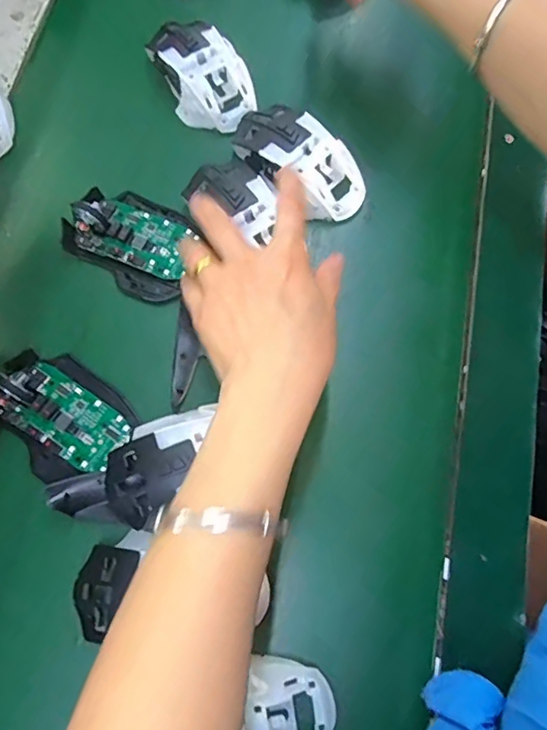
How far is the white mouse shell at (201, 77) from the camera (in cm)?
43.2
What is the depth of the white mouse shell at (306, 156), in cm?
40.4
